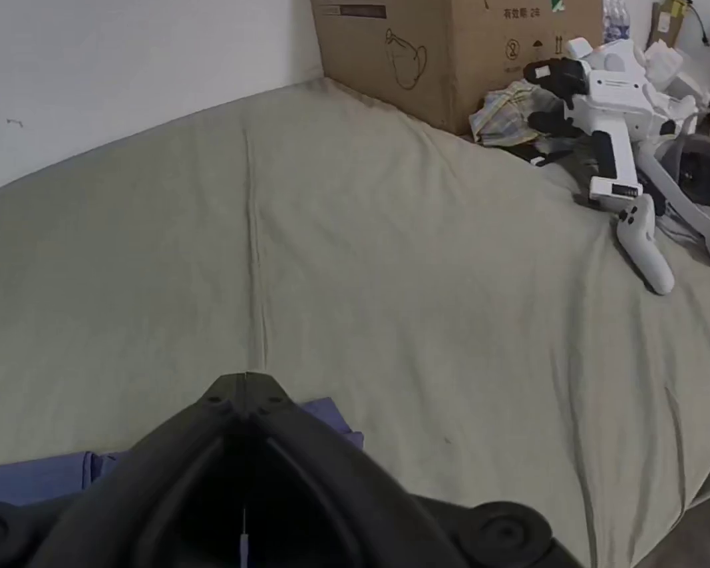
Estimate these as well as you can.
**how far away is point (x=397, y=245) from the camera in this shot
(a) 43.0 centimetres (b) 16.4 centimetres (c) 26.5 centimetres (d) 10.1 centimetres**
a

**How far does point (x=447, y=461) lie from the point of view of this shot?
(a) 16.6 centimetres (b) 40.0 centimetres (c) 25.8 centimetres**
c

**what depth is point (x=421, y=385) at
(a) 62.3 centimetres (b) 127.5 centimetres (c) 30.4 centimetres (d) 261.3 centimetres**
c

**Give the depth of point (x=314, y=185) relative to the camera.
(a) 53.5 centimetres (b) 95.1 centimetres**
a

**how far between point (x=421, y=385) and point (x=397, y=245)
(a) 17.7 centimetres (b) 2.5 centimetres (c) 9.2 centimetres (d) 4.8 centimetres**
a

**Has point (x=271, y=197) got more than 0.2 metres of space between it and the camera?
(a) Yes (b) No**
a

